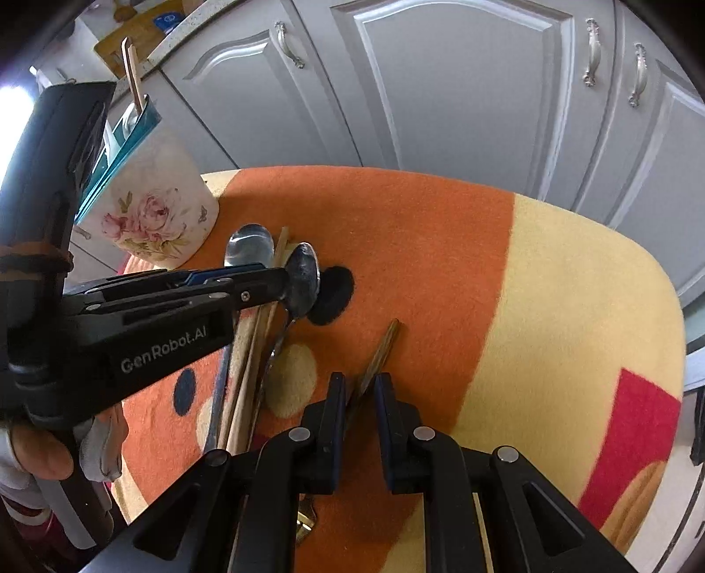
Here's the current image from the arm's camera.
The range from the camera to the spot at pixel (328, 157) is 21.7 inches.
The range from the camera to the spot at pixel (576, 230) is 4.8 inches.
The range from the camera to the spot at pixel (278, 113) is 18.0 inches.
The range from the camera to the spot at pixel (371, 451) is 4.6 inches.
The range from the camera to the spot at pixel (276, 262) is 6.7 inches.
